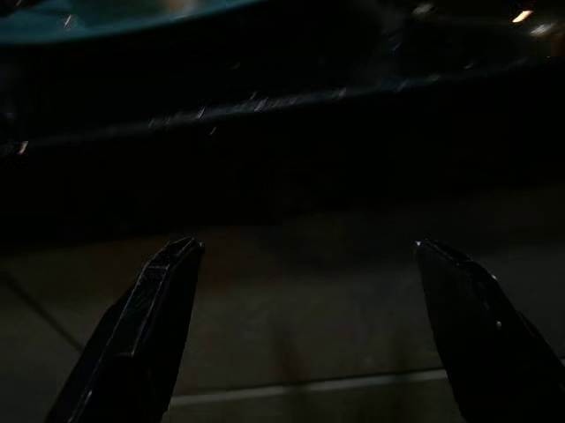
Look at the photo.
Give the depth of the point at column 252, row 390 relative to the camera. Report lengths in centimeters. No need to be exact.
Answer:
Roughly 26 centimeters.
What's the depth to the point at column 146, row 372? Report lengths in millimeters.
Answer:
Around 67 millimeters.
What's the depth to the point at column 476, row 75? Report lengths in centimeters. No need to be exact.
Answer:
12 centimeters.
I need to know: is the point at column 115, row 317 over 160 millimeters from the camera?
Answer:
no
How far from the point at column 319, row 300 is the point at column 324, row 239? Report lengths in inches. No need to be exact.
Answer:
Looks like 2 inches.
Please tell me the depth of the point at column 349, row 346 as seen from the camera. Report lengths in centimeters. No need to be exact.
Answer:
23 centimeters from the camera.
